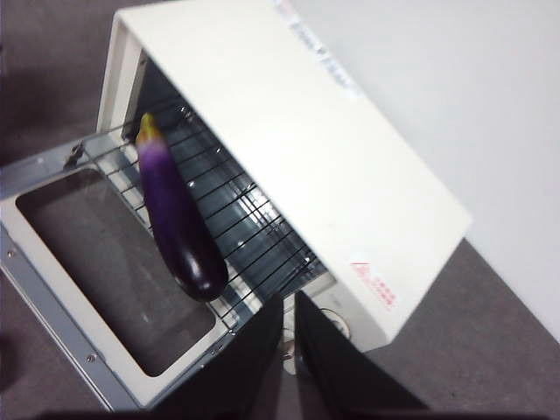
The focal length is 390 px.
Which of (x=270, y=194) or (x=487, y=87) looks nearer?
(x=270, y=194)

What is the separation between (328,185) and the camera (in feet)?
1.170

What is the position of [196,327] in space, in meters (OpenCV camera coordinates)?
(-0.102, 0.135, 0.447)

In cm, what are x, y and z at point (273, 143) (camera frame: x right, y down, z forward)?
(-1.2, -5.8, 34.9)

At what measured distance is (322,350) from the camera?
0.273 ft

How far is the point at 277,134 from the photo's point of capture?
0.358 metres

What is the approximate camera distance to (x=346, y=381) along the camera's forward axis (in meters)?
0.072

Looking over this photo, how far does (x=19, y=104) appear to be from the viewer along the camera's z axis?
47.1cm

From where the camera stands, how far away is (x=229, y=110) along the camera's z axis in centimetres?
34.2

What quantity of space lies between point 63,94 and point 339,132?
0.359 meters

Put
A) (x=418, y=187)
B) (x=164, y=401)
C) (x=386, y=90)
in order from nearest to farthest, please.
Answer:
1. (x=164, y=401)
2. (x=418, y=187)
3. (x=386, y=90)

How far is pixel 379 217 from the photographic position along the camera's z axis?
368 millimetres

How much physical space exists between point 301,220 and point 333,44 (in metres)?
0.527

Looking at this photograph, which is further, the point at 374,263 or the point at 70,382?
the point at 70,382

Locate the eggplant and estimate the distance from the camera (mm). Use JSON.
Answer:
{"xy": [178, 219], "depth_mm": 357}

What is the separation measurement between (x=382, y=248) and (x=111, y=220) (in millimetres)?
308

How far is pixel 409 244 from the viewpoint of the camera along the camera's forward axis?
14.59 inches

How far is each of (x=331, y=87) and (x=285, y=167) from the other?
14.0 centimetres
